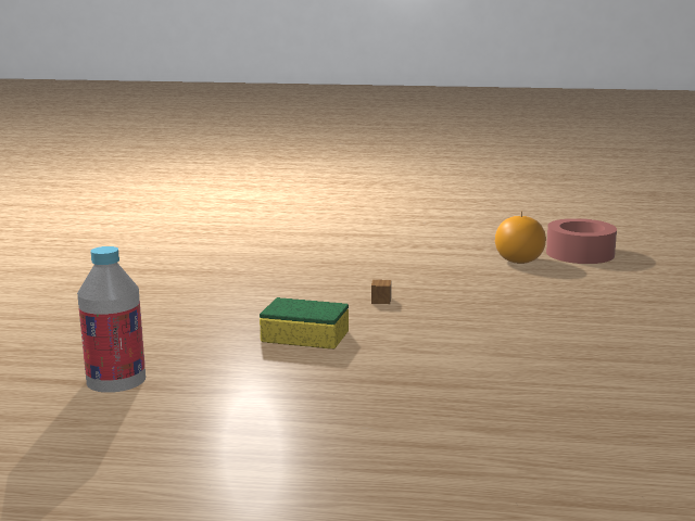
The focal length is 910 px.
The block near x=381, y=292 lies at roughly 1.32 m from the camera.
In this photo, of pixel x=99, y=282 and pixel x=613, y=188, the one closer to the camera is pixel x=99, y=282.
A string stretched from the bottle near x=111, y=325 to the block near x=381, y=292 would measure 0.43 m.
The vector from pixel x=613, y=188 to the sponge near x=304, y=322 has a length of 1.12 m.
Seen from the camera, the bottle near x=111, y=325 lies at a depth of 1.03 m.
In terms of distance to the camera, between pixel x=121, y=282 and pixel x=377, y=287 the larger belongs to pixel x=377, y=287.
From the lens, the sponge near x=304, y=322 is about 1.17 m away.
